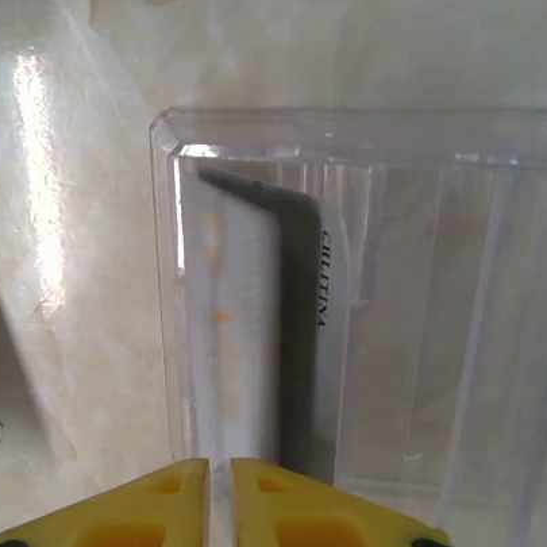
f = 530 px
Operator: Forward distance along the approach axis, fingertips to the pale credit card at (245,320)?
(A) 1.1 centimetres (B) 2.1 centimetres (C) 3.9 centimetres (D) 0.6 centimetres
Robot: (B)
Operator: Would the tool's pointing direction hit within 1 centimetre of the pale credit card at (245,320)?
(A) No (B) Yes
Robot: (A)
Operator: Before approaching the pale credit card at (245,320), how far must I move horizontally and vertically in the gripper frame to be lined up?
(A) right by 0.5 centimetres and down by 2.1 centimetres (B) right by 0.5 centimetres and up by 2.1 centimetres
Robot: (B)
